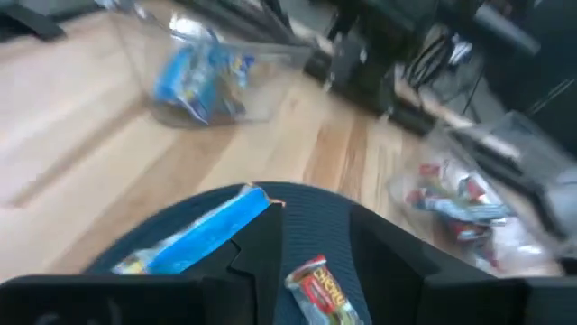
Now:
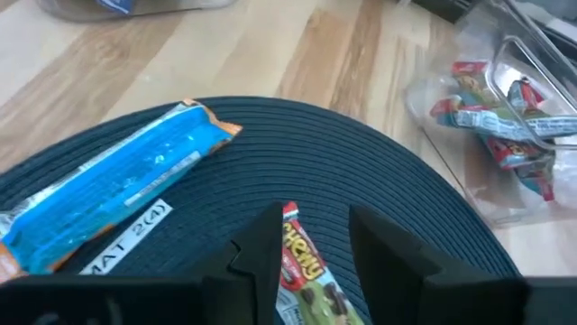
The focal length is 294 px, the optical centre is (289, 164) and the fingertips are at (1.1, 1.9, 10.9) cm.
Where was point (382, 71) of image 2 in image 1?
[371, 169]
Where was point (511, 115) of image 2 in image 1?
[460, 203]
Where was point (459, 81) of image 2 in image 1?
[425, 178]
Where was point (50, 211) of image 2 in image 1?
[179, 250]
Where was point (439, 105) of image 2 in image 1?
[411, 194]
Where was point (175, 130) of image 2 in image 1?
[247, 203]
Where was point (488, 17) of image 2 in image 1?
[439, 139]
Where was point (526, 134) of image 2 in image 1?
[471, 216]
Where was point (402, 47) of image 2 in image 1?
[383, 152]
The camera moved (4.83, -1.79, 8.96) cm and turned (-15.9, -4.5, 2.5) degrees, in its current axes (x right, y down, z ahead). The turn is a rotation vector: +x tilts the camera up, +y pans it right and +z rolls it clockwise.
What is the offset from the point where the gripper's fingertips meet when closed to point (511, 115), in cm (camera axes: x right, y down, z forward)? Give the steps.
In image 1: (460, 203)
Lens distortion: small
Corrected for the turn = (460, 203) rotated by (15.9, 4.5, -2.5) degrees = (493, 112)
Disparity in x = 493 - 511 = -18 px
Pixels from centre = 493 - 289 = 204 px
Depth = (focal length * move right - pixels from centre * move ahead) / disparity = (294 * 4.83 - 204 * 8.96) / (-18) = (1420.02 - 1827.84) / (-18) = -407.82 / (-18) = 22.7 cm
Right of the camera ≈ 17.4 cm
Down from the camera ≈ -3.9 cm
From the fingertips = (right, down, depth) - fingertips = (17.4, -3.9, 22.7) - (1.1, 1.9, 10.9) = (16.3, -5.8, 11.8) cm
Between the fingers? no
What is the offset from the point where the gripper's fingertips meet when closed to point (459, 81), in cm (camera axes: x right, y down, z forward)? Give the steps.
In image 1: (425, 178)
Lens distortion: small
Corrected for the turn = (425, 178) rotated by (15.9, 4.5, -2.5) degrees = (457, 87)
Disparity in y = 87 - 81 = 6 px, too small to triangulate
Depth ≈ 24.4 cm
Right of the camera = (x - centre x) * depth / focal length = (459 - 289) * 24.4 / 294 = 14.1 cm
Down from the camera = (y - centre y) * depth / focal length = (81 - 164) * 24.4 / 294 = -6.9 cm
From the fingertips = (right, down, depth) - fingertips = (14.1, -6.9, 24.4) - (1.1, 1.9, 10.9) = (13.0, -8.8, 13.5) cm
Between the fingers? no
